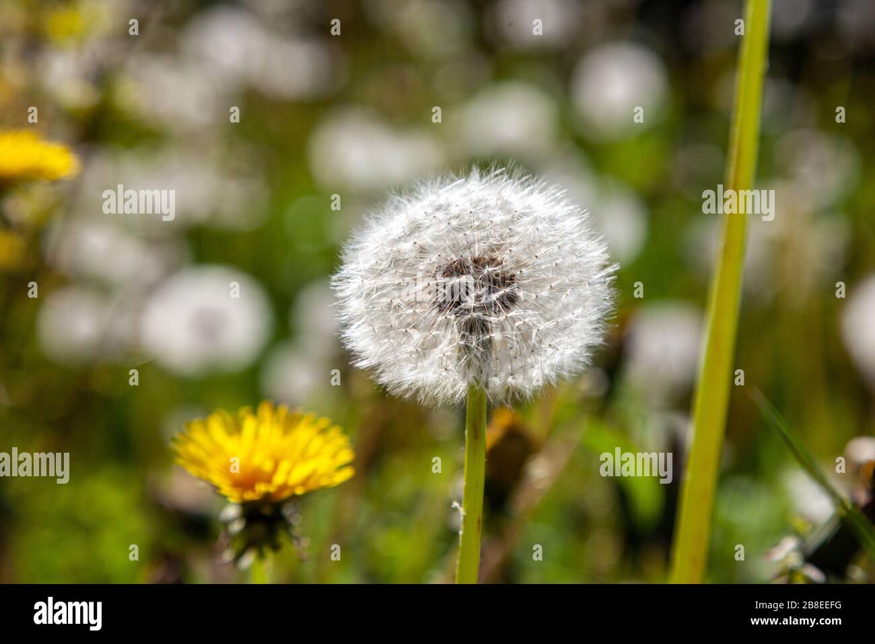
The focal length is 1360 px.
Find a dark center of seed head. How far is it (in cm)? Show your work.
Pixel: (476, 287)
Edges: (437, 289), (516, 286)
Size in pixels = √((516 − 437)² + (289 − 286)²) = 79 px
Real size ≈ 1.3 cm
Depth = focal length × real size ÷ size in pixels = 1360 × 1.3 ÷ 79 = 22.4 cm
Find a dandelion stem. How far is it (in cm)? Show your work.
Pixel: (473, 486)
Edges: (468, 582), (478, 387)
Size in pixels = √((478 − 468)² + (582 − 387)²) = 195 px
Real size ≈ 3.0 cm
Depth = focal length × real size ÷ size in pixels = 1360 × 3.0 ÷ 195 = 20.9 cm
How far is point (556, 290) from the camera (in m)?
0.23
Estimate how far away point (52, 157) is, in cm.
28.8
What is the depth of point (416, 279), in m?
0.23
